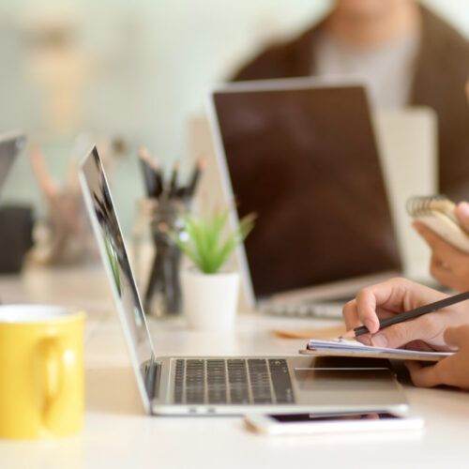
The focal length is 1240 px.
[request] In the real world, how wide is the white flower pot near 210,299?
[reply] The real-world width of the white flower pot near 210,299 is close to 2.5in.
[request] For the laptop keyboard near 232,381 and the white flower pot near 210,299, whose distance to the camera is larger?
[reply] Checking the laptop keyboard near 232,381 against the white flower pot near 210,299, the farther from the camera turns out to be the white flower pot.
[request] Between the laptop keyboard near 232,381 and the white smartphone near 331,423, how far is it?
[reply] The actual distance between the white smartphone near 331,423 and the laptop keyboard near 232,381 is close to 4.7in.
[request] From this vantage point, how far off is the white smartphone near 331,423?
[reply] The distance between the lens and the white smartphone near 331,423 is 37.6in.
